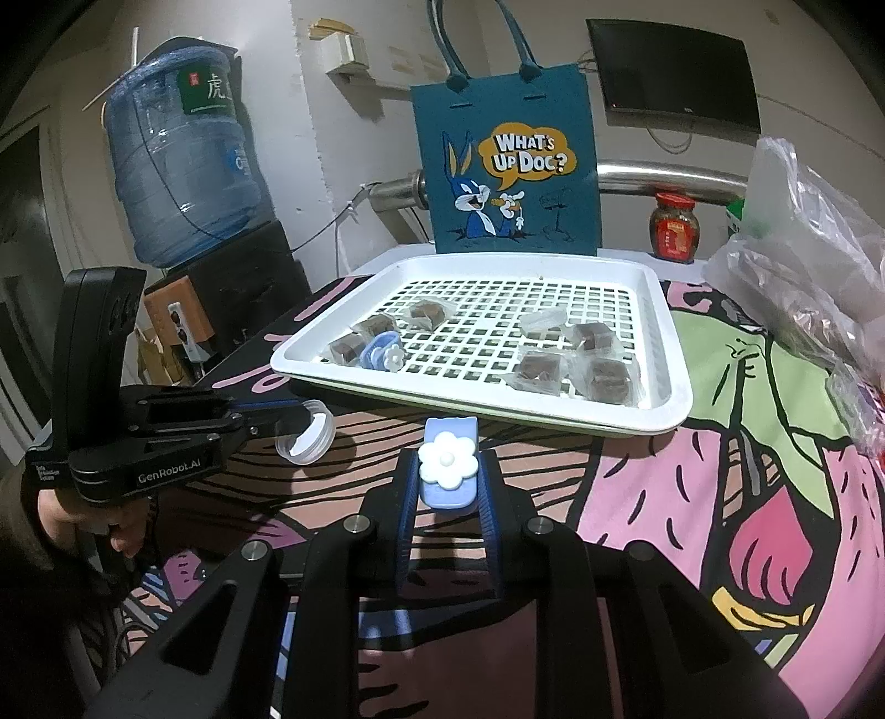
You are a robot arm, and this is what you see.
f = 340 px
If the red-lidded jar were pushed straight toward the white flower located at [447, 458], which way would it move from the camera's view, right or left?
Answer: left
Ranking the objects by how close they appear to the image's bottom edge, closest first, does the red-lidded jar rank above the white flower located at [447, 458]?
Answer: no
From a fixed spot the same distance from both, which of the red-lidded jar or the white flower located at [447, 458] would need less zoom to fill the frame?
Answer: the red-lidded jar
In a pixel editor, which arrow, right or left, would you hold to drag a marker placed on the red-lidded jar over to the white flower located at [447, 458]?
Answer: left
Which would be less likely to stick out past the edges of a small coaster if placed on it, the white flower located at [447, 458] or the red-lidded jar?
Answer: the white flower
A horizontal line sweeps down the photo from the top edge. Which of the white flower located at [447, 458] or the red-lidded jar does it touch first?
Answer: the red-lidded jar
